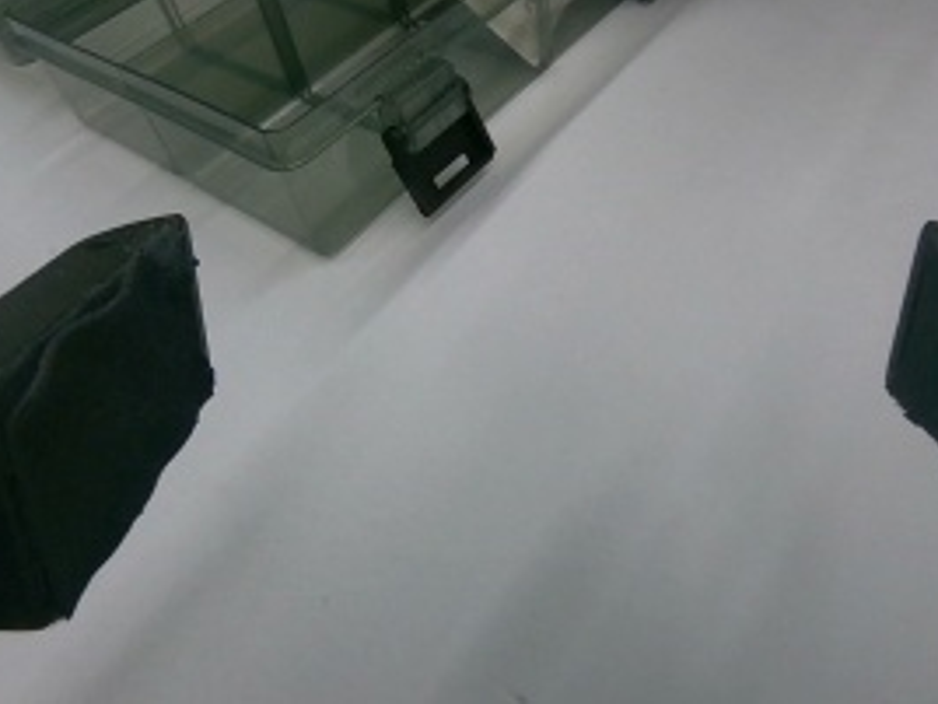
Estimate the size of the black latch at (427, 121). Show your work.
Actual size ≈ 3.0 cm
Edge pixels: (403, 80), (464, 182)
Apparent size = √((464 − 403)² + (182 − 80)²) = 119 px
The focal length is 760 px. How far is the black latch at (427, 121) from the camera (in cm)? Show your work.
Depth = focal length × actual size / apparent size = 760 × 3.0 / 119 = 19.2 cm
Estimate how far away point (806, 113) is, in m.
0.21
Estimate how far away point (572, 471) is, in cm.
14.6
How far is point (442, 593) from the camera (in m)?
0.13
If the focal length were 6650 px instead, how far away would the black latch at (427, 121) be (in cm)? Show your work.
Depth = focal length × actual size / apparent size = 6650 × 3.0 / 119 = 167.6 cm
